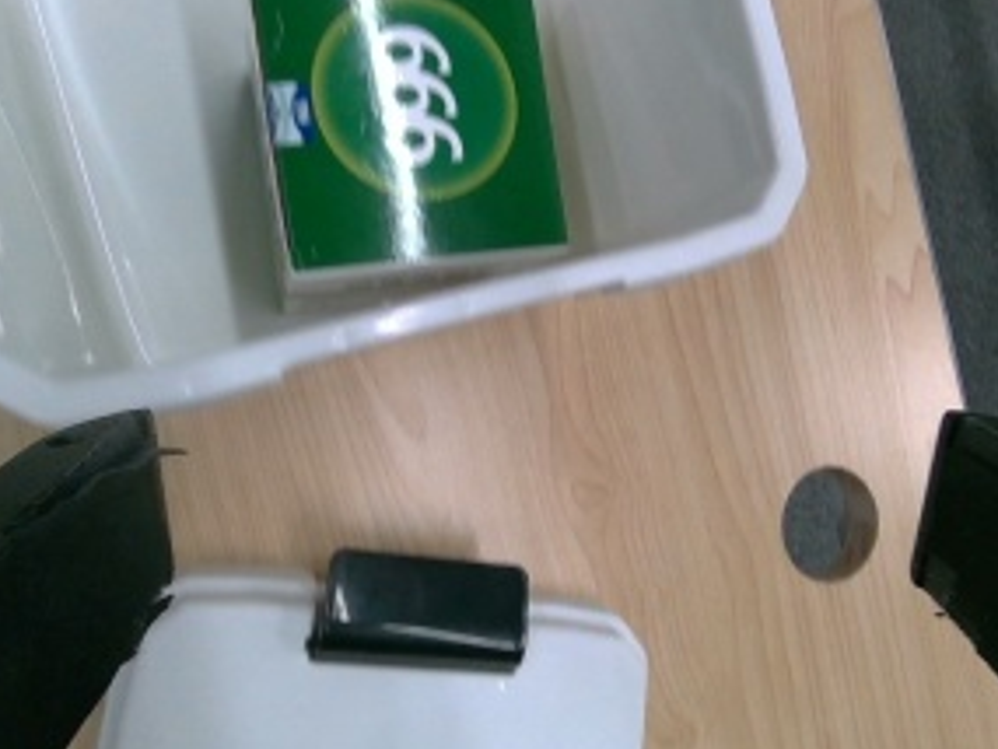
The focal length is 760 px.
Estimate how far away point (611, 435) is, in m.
0.294
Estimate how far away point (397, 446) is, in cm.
27.2
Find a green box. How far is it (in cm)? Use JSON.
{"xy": [400, 50], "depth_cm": 19.6}
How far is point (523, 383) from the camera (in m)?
0.285
